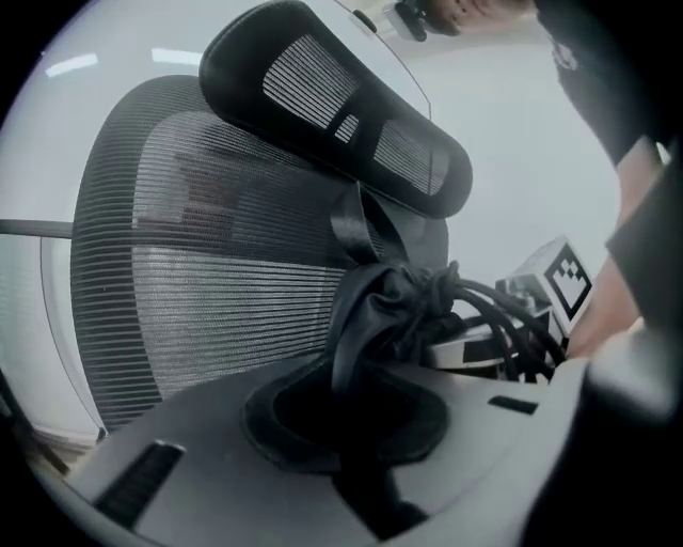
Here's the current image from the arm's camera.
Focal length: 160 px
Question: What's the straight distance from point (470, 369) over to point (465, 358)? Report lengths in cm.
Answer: 1.4cm

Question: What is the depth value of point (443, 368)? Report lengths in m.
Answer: 0.120m

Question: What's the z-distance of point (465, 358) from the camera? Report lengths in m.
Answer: 0.107m

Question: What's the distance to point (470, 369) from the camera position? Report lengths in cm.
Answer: 10.7cm

